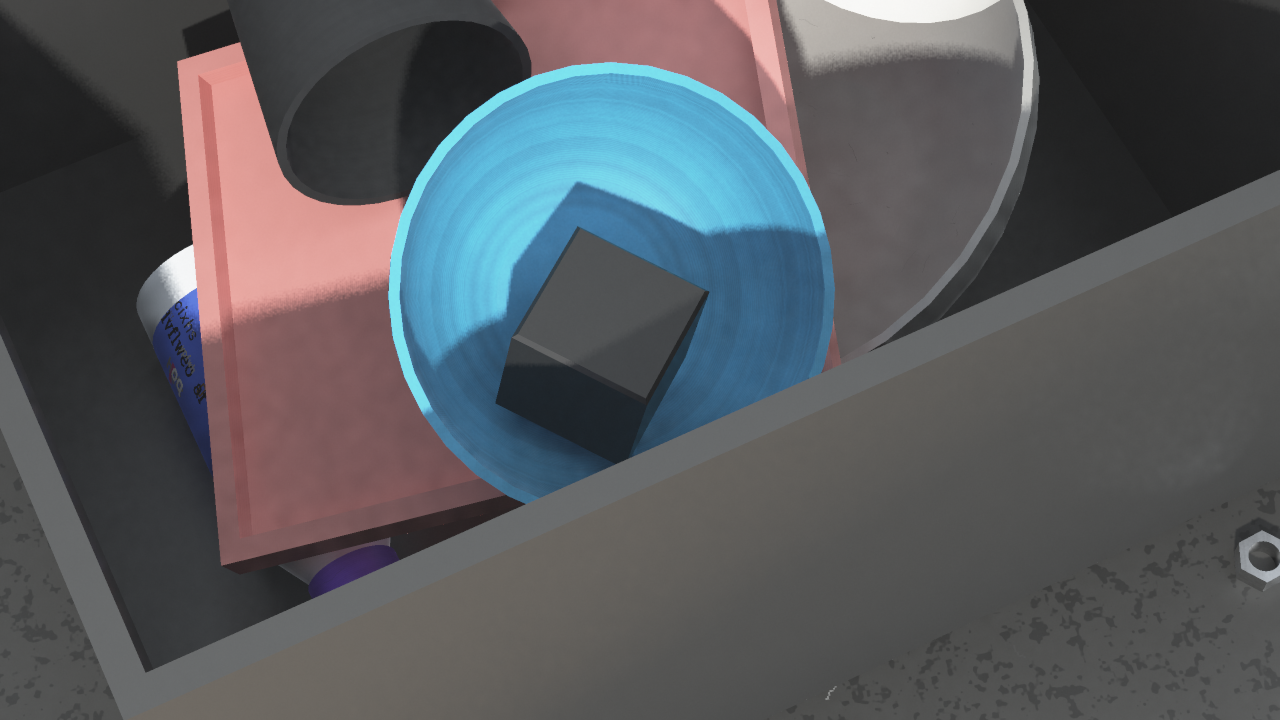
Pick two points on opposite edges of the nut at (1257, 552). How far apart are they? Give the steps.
Real size ≈ 1.8 cm
Endpoints: (1257, 533), (1257, 588)
Size in the image = 588 - 533 = 55 px
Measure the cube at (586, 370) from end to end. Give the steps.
Real size ≈ 5.6 cm
Endpoints: (555, 433), (642, 259)
Size in the image = √((642 - 555)² + (433 - 259)²) = 195 px
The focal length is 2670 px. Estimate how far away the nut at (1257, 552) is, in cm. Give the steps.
Depth = focal length × real size / size in the image = 2670 × 1.8 / 55 = 87.4 cm
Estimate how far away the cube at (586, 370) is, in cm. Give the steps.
Depth = focal length × real size / size in the image = 2670 × 5.6 / 195 = 76.7 cm
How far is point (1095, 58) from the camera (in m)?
0.941
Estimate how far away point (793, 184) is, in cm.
75.2
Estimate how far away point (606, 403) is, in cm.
72.9
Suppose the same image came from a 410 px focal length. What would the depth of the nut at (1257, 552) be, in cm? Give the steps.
Depth = focal length × real size / size in the image = 410 × 1.8 / 55 = 13.4 cm
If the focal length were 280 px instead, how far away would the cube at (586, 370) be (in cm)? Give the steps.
Depth = focal length × real size / size in the image = 280 × 5.6 / 195 = 8.0 cm
